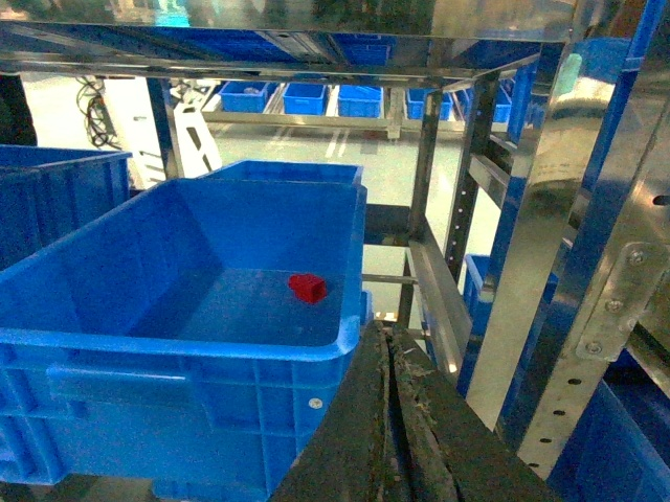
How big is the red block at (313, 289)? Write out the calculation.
Physical size: about 5.8 cm
Endpoints: (290, 289), (327, 289)
Size in pixels = 327 - 290 = 37 px
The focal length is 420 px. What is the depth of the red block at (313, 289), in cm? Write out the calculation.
Depth = focal length * physical size / size in pixels = 420 * 5.8 / 37 = 65.8 cm
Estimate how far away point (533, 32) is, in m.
0.227
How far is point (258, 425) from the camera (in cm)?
31.4
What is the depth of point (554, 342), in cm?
40.3
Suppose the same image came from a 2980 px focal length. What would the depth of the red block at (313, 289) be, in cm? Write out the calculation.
Depth = focal length * physical size / size in pixels = 2980 * 5.8 / 37 = 467.1 cm
